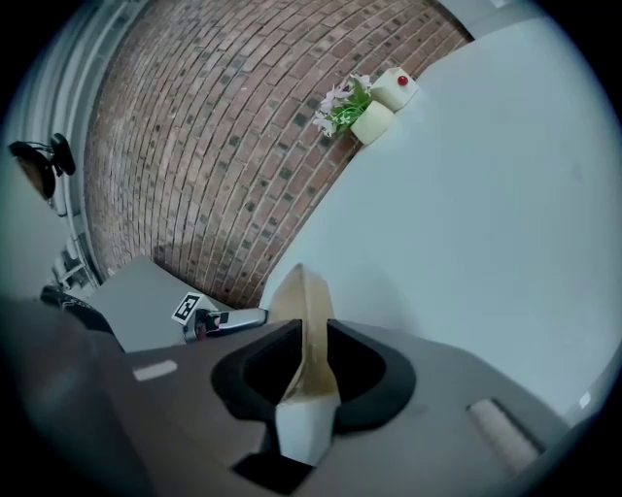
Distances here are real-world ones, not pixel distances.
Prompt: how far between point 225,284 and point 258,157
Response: That's roughly 65.4 cm.

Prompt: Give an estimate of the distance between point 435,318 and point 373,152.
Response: My estimate is 36.0 cm.

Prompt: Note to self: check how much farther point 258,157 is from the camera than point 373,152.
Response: By about 14.9 cm.

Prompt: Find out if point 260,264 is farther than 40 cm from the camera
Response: yep

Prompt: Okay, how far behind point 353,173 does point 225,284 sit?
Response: Point 225,284 sits 36.9 cm further back.

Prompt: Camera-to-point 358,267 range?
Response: About 17.5 cm.

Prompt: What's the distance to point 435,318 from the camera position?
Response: It's about 7.6 cm away.

